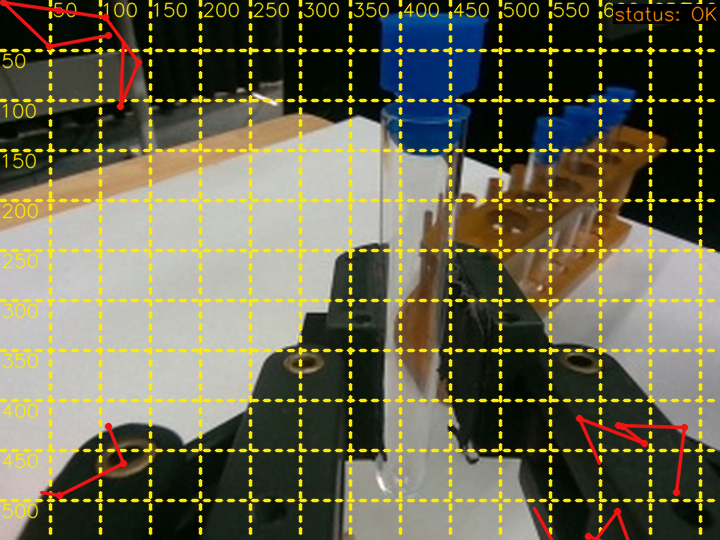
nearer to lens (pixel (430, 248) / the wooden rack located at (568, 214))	Pixel (430, 248)
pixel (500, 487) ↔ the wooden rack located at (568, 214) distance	0.14 metres
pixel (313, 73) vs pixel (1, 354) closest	Pixel (1, 354)
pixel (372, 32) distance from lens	1.21 metres
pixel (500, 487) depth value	0.22 metres
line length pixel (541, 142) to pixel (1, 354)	0.30 metres
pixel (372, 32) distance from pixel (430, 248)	1.28 metres
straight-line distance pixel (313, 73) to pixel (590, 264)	1.26 metres
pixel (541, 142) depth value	0.24 metres
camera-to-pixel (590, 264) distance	0.34 metres
